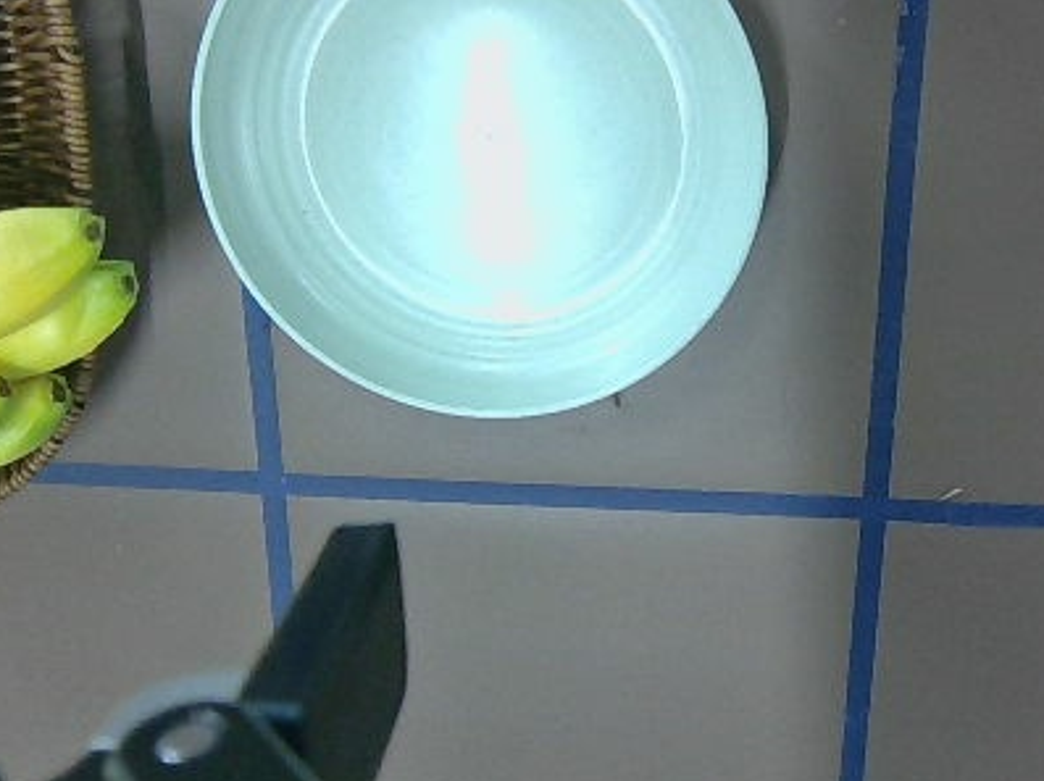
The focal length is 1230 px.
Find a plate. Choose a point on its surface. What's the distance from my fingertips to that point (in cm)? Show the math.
Where the fingertips would meet: at (770, 544), depth ≈ 15.9 cm
Plate: at (482, 103), depth ≈ 43.4 cm
Forward = object depth - fingertip depth = 43.4 - 15.9 = 27.5 cm
Right of the fingertips ≈ -8.2 cm
Down from the fingertips ≈ -8.9 cm
Straight-line distance = √(forward² + right² + down²) = √(27.5² + (-8.2)² + (-8.9)²) = 30.0 cm
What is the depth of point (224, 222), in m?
0.429
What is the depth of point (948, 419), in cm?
46.8
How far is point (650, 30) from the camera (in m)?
0.419
